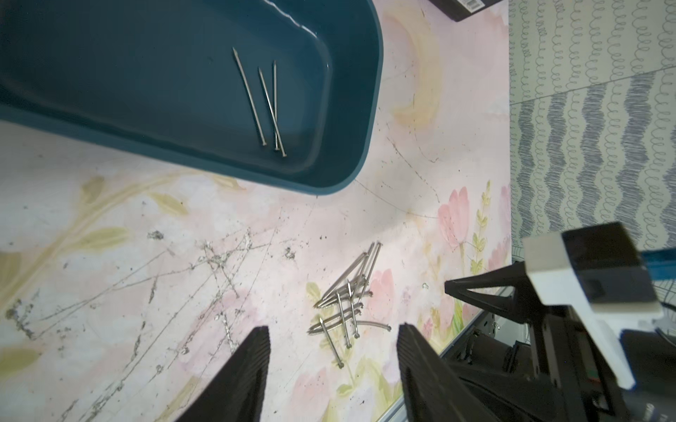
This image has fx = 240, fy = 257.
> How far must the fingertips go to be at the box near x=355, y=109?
18.0 centimeters
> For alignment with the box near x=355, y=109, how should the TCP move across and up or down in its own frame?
right 2.0 centimeters and up 6.4 centimeters
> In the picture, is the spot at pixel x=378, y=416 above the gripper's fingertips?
no
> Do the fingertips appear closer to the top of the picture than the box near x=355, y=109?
no
